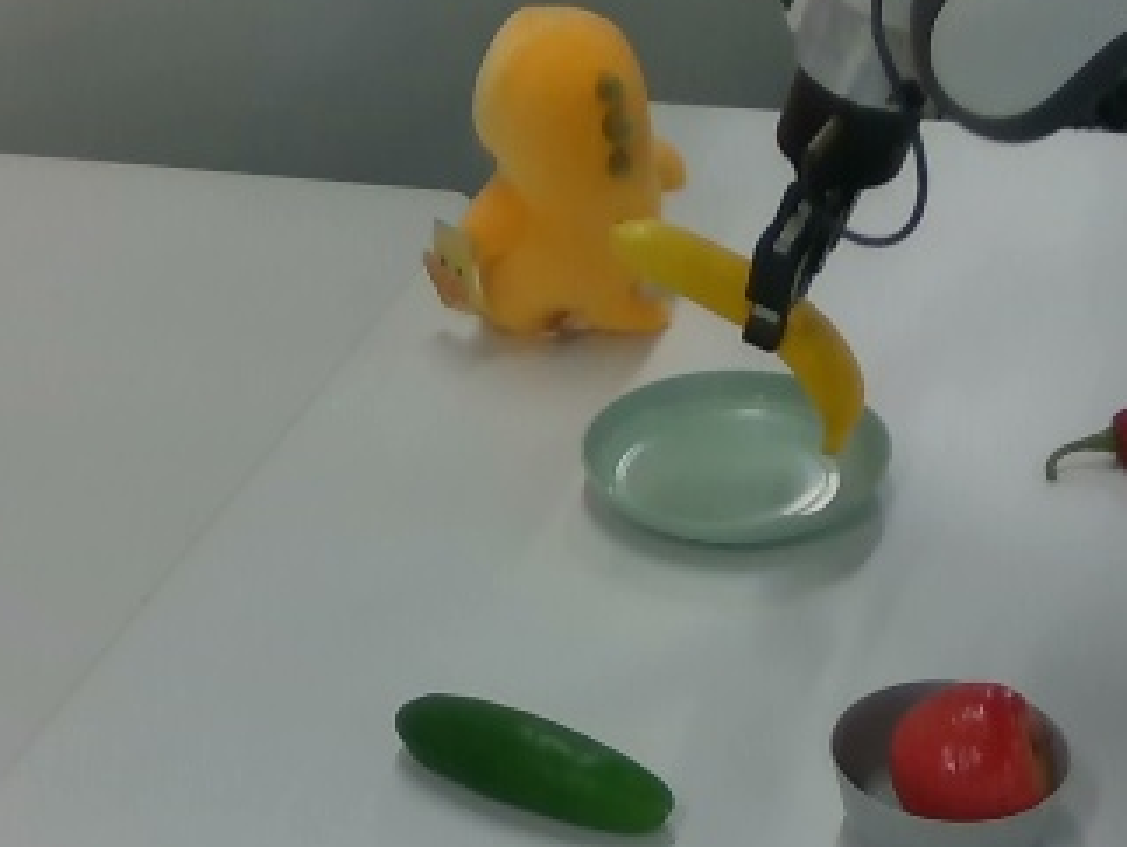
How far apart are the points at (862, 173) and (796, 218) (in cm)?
4.4
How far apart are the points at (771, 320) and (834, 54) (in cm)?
18.1
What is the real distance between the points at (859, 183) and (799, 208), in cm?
3.6
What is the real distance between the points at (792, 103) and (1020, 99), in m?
0.204
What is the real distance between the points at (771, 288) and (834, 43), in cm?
15.6
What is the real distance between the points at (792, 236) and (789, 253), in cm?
1.1
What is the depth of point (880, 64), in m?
1.133
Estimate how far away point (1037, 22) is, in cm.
98.6
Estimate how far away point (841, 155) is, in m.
1.183
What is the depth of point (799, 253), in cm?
119.9
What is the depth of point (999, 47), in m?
0.997
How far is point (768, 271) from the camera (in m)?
1.224
